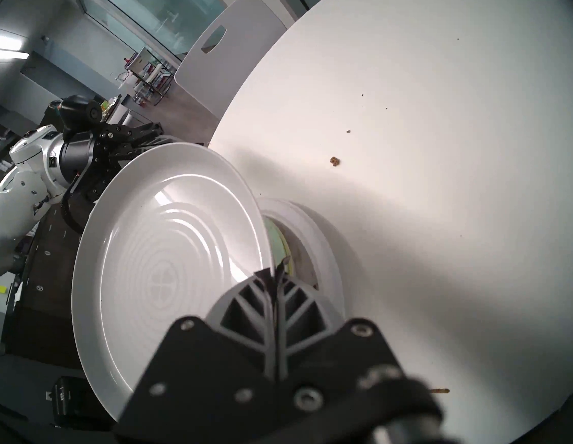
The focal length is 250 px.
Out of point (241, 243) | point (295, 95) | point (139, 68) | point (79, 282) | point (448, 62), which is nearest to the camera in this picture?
point (241, 243)

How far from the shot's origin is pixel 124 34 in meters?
3.604

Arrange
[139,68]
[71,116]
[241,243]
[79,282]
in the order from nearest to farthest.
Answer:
[241,243] < [79,282] < [71,116] < [139,68]

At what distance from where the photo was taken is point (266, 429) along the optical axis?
0.042m

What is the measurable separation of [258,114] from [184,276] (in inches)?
13.28

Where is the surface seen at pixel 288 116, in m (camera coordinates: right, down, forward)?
(0.003, -0.157, 0.360)

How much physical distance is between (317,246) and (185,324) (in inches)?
6.20

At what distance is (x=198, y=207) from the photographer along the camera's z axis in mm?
169

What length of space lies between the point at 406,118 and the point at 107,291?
319 millimetres

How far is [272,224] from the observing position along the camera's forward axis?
0.257 metres

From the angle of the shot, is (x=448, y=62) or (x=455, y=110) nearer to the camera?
(x=455, y=110)

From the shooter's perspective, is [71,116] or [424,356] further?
[71,116]

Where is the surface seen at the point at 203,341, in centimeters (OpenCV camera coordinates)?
(-2.3, 3.4, 6.8)

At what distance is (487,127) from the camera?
0.613 feet

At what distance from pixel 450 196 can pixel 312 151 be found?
0.162m

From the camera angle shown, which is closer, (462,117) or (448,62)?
(462,117)

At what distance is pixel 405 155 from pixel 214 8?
2467 millimetres

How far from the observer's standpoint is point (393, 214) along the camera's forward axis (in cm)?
21.2

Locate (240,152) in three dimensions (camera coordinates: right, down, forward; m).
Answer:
(-0.076, -0.116, 0.402)

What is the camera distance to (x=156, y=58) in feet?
11.703

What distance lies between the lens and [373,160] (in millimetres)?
244

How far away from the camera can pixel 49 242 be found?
1.900m

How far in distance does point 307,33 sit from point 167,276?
50.2cm
